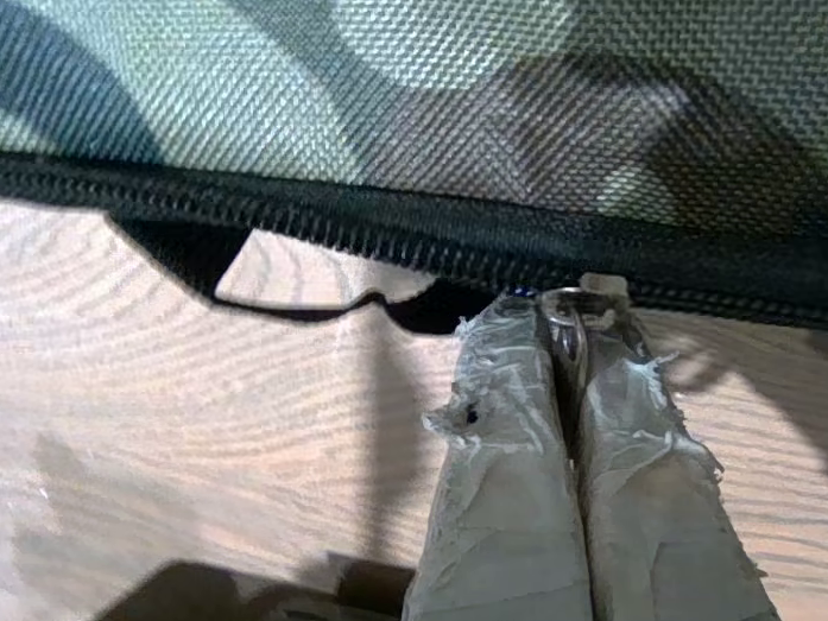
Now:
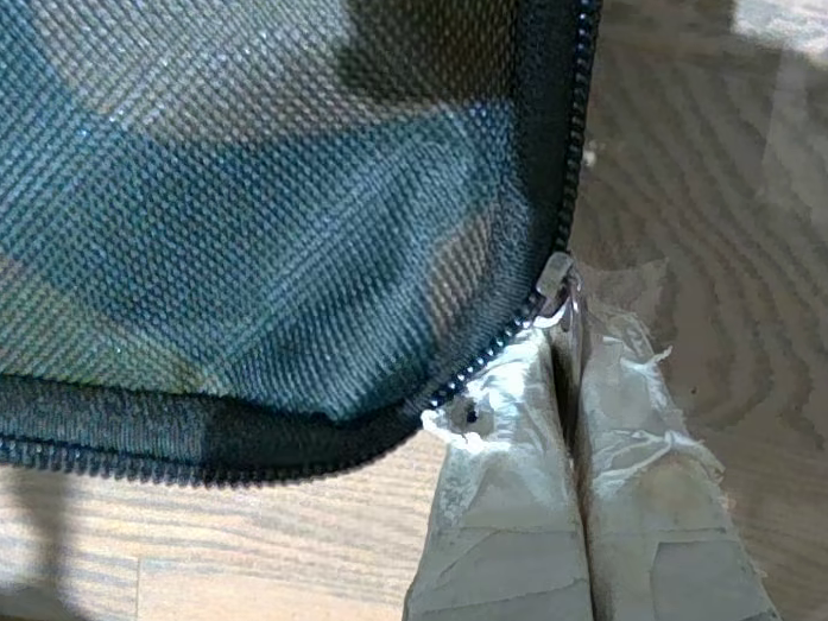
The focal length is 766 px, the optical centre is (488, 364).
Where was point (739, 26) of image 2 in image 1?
out of view
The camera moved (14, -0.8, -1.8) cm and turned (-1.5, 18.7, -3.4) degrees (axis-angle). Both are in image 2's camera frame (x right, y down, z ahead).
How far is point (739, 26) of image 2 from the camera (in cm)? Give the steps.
Same point in image 1: out of view, so can't triangulate
Estimated depth ~ 25.8 cm
